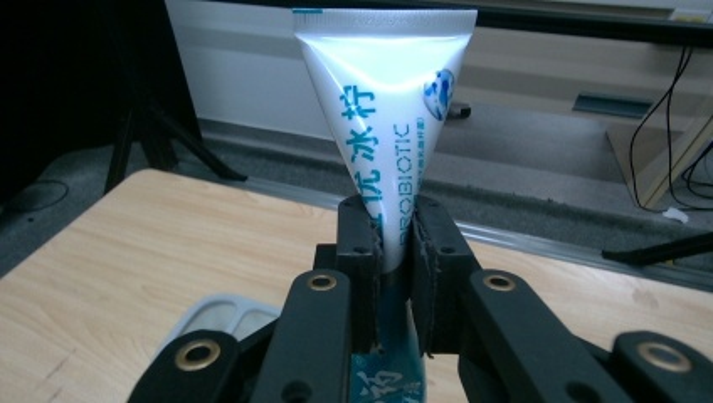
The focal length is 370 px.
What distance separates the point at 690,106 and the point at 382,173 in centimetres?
142.8

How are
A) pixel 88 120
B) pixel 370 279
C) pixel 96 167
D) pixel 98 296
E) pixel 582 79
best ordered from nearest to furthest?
pixel 370 279, pixel 98 296, pixel 582 79, pixel 88 120, pixel 96 167

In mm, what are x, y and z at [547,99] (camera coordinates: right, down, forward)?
(636, -337, 1207)

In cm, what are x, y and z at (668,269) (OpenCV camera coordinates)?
(95.7, 20.9, 111.0)

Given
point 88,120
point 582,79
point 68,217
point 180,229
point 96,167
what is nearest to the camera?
point 180,229

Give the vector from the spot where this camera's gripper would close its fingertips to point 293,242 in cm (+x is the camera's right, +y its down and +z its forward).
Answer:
(-8.6, 4.5, 34.3)

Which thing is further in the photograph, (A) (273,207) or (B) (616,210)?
(B) (616,210)

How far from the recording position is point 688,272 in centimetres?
109.6

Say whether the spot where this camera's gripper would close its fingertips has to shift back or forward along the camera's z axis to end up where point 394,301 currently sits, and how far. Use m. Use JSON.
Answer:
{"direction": "back", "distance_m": 0.018}

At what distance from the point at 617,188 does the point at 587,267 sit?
1239 mm

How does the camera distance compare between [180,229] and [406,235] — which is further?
[180,229]

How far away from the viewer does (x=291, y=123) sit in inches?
60.09

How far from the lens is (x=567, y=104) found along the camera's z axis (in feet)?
3.936

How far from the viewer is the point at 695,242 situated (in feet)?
3.209

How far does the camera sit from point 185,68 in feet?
4.837

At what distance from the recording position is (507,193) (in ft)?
4.552

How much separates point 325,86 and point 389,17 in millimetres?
20

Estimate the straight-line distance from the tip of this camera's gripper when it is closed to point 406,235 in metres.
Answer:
0.021

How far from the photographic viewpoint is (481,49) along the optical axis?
116.0 cm

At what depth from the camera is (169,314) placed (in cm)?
38.0

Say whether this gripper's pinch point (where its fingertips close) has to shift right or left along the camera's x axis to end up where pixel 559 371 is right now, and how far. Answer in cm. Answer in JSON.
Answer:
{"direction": "right", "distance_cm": 1.9}

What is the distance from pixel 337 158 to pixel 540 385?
152.4 cm

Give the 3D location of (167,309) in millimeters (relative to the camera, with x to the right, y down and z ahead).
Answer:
(-199, 115, 385)

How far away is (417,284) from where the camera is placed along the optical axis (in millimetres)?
87

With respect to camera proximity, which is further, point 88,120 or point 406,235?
point 88,120

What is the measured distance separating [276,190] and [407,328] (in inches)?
52.28

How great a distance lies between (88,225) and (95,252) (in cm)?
5.6
